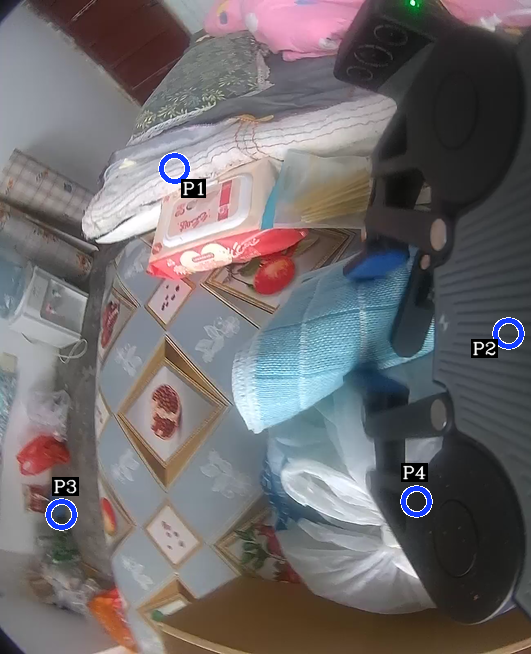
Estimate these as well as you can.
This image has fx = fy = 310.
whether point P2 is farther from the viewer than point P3 no
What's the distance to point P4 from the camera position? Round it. 6 cm
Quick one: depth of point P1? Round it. 34 cm
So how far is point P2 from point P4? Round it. 5 cm
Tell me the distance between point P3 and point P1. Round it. 166 cm
